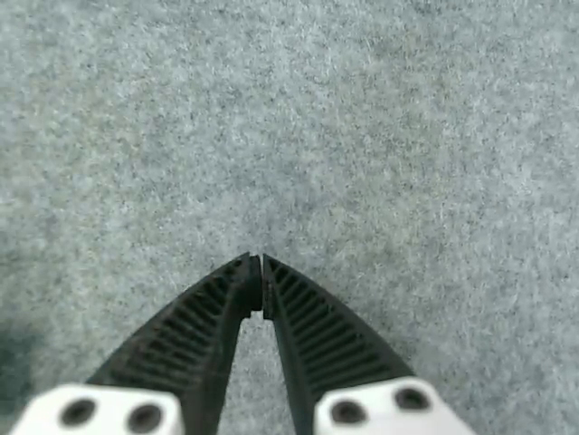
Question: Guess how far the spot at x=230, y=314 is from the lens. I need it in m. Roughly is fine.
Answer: 0.11 m

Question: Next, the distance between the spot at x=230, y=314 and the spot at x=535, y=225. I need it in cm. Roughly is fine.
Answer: 15 cm

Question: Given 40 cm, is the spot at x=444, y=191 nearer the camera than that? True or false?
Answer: True

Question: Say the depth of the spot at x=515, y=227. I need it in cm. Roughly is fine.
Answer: 19 cm

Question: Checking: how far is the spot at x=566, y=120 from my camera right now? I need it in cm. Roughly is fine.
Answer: 20 cm

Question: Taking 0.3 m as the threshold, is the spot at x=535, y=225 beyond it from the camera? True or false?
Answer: False

